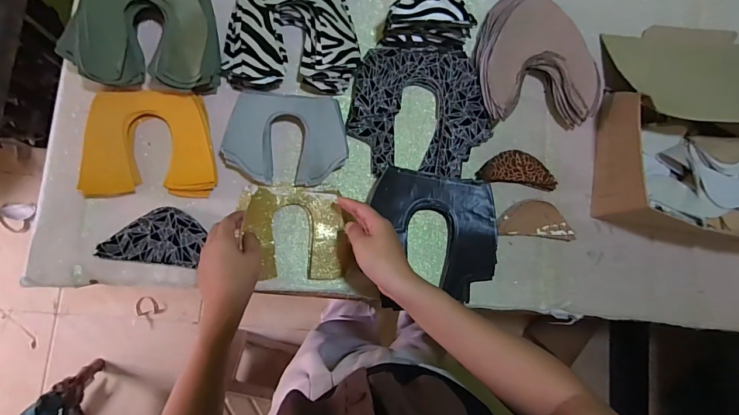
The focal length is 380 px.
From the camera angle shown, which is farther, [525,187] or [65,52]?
[525,187]

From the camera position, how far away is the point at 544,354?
378mm

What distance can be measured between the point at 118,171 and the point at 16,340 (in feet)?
3.29

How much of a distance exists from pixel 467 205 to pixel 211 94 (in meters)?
0.39

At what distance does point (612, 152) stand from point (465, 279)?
0.28 meters

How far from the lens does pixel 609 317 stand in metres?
0.57

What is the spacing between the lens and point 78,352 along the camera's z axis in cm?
110.3

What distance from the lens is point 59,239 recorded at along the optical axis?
48.3 centimetres

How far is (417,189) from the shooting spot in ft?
1.74

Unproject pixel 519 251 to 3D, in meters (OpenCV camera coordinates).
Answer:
(0.222, 0.065, 0.567)

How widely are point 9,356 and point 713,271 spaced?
1.66 m

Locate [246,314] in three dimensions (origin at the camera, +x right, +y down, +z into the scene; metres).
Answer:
(-0.372, 0.326, 1.160)

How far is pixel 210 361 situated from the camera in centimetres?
37.8

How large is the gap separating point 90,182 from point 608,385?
152.7 cm

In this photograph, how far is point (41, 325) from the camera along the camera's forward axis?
1.10 m

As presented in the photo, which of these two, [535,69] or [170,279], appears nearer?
[170,279]

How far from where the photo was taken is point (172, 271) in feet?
1.67

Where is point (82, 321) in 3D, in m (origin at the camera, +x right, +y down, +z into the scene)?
(-0.830, 0.331, 1.114)

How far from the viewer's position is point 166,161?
0.52 meters

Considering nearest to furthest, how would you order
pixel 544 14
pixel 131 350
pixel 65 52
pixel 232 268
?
pixel 232 268 → pixel 65 52 → pixel 544 14 → pixel 131 350

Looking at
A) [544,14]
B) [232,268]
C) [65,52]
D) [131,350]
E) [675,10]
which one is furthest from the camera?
[131,350]

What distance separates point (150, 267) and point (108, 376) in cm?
85.0

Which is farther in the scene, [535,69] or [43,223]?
[535,69]
